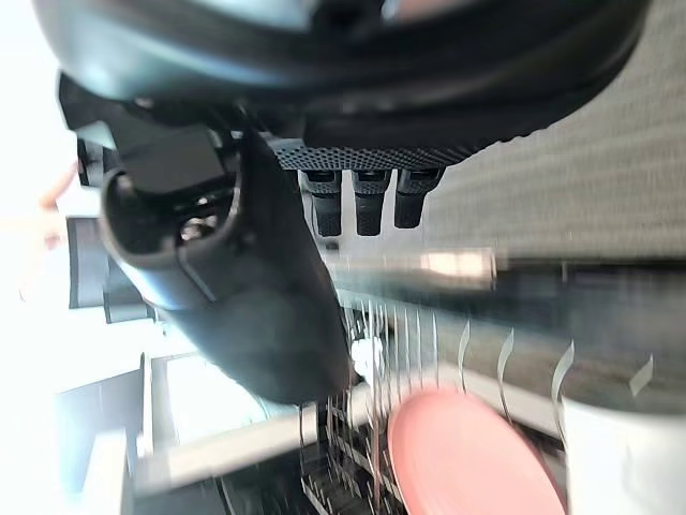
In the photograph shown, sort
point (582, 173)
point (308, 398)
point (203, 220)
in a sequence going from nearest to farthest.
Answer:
point (203, 220), point (308, 398), point (582, 173)

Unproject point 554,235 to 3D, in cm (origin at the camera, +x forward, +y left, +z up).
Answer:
(63.9, -40.8, 5.8)

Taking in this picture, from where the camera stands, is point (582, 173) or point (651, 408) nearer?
point (651, 408)

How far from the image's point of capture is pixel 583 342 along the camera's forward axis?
0.492ft

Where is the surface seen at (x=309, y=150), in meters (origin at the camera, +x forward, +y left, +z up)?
(0.067, 0.008, 0.024)

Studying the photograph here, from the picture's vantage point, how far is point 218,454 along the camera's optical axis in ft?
1.779

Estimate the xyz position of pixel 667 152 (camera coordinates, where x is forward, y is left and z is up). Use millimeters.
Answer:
(492, -495, 174)

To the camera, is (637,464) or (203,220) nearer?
(203,220)

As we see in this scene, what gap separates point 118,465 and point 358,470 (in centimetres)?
35.7

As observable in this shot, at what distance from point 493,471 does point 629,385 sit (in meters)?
0.220

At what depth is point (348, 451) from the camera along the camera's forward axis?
1.705 feet

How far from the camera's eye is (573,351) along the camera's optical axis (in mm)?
154

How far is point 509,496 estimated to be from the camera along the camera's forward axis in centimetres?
28.4

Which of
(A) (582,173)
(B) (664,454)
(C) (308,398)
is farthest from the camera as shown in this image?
(A) (582,173)

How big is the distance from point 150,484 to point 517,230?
79.7 cm

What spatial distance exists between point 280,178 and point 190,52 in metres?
0.023

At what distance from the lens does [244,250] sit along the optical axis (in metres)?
0.050

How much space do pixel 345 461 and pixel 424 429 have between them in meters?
0.203

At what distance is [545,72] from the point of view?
1.94 inches

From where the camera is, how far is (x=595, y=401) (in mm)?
143

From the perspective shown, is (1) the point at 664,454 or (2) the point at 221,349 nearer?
(2) the point at 221,349

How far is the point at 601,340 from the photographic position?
0.143m

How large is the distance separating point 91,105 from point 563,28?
0.230ft
